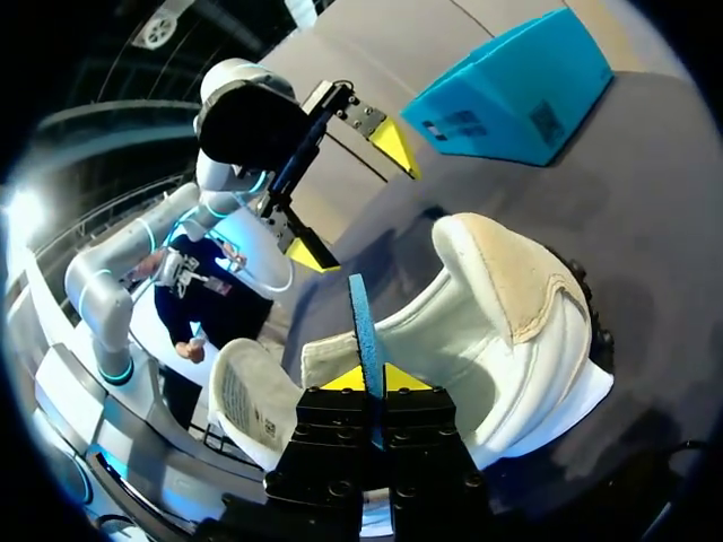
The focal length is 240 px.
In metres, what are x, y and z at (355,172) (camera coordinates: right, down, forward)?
(-0.147, -0.687, 1.438)

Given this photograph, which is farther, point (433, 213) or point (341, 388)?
point (433, 213)

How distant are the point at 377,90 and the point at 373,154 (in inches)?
18.84

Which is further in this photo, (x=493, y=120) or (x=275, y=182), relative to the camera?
(x=493, y=120)

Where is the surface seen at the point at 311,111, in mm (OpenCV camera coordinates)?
(-50, -126, 143)

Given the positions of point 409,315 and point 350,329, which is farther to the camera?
point 350,329

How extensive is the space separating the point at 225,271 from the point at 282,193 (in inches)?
40.65

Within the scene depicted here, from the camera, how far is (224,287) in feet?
3.180

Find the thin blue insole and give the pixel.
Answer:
(365, 328)

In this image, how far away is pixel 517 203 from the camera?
0.715 ft

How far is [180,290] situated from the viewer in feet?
2.736

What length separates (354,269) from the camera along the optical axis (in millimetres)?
514

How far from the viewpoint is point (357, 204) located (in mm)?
1605

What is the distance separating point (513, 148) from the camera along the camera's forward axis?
0.233 meters

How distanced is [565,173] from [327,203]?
5.299ft

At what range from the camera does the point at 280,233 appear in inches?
7.12

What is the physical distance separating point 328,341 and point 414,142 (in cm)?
161.5

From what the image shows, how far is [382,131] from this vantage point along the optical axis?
0.129 metres
